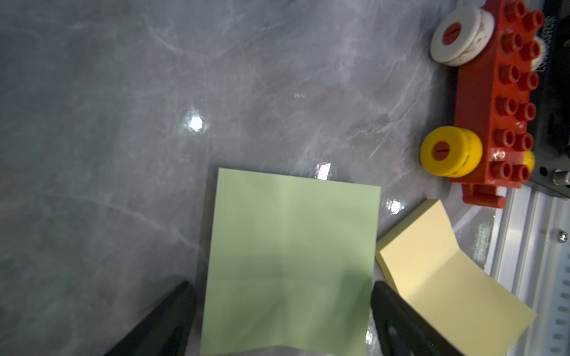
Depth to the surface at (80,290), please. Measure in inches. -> Roughly 3.4 in from the viewpoint.
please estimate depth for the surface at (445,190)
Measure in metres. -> Roughly 0.144 m from the viewpoint.
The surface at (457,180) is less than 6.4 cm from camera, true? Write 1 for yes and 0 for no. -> 0
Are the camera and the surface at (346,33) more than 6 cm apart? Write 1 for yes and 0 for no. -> 1
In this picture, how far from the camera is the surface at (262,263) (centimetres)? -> The surface at (262,263) sits about 10.0 cm away.
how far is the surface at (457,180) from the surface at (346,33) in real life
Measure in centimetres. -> Somewhere around 10.4 cm.
